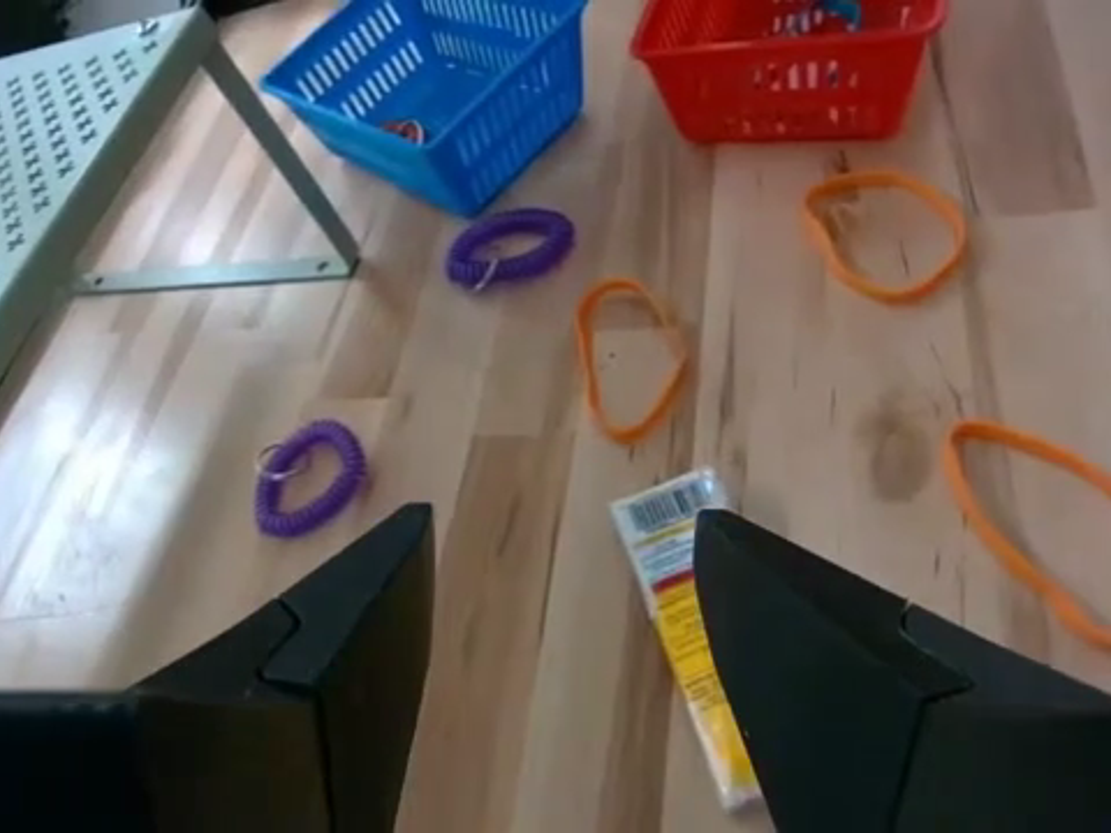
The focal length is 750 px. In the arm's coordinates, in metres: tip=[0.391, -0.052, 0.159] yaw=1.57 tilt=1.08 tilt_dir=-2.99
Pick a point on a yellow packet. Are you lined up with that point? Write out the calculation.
Yellow packet: at (658, 512)
Where the gripper would land if lowered straight down: (671, 797)
Error right in the image ≈ 0.010 m
Error up in the image ≈ 0.079 m
Image right, in the arm's axes = (cos(yaw), sin(yaw)) = (cos(1.57), sin(1.57)) = (0.001, 1.000)
Image up, in the arm's axes = (-sin(yaw), cos(yaw)) = (-1.000, 0.001)
Move = error right × image right + error up × image up = 0.010 × (0.001, 1.000) + 0.079 × (-1.000, 0.001) = (-0.079, 0.010) m
New position = tip + move = (0.391, -0.052) + (-0.079, 0.010) = (0.312, -0.042) m
Length of the move = √((-0.079)² + 0.010²) = 0.080 m
Lined up (within 0.02 m)? 0.080 ≥ 0.02, so no
